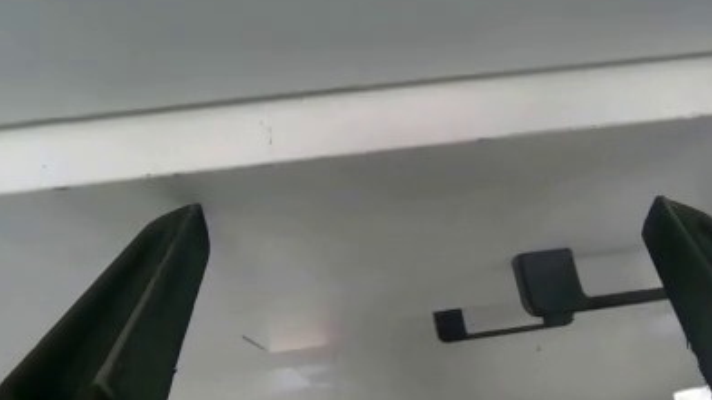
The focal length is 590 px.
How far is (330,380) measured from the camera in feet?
1.875

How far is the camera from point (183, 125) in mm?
113

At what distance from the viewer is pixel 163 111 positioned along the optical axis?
0.371ft

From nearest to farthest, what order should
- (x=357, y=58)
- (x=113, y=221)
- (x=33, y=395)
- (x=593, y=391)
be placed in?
(x=33, y=395) → (x=357, y=58) → (x=113, y=221) → (x=593, y=391)

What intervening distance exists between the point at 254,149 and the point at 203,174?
11 mm

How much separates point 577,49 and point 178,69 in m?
0.071

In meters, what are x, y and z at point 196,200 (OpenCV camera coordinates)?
(-0.033, 0.000, 0.123)

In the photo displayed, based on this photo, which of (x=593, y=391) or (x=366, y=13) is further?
(x=593, y=391)

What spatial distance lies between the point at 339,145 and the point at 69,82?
0.154ft

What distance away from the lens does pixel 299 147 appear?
111mm

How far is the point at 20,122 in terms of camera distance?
113 millimetres

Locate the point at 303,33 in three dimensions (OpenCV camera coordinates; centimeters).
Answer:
(-0.9, -2.7, 9.9)

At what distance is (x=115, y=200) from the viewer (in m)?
0.120

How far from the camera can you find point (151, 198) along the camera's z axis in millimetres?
121

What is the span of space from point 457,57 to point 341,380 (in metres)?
0.508

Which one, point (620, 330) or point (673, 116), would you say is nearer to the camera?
point (673, 116)

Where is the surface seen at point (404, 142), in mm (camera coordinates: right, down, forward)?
(9, -11, 111)

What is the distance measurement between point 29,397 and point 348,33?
0.235ft

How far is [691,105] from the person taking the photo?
11.8 centimetres

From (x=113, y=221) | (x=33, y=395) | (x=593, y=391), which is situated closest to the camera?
(x=33, y=395)

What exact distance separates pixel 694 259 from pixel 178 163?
0.094 m

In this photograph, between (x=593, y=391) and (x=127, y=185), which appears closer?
(x=127, y=185)

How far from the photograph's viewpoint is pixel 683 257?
0.104 metres
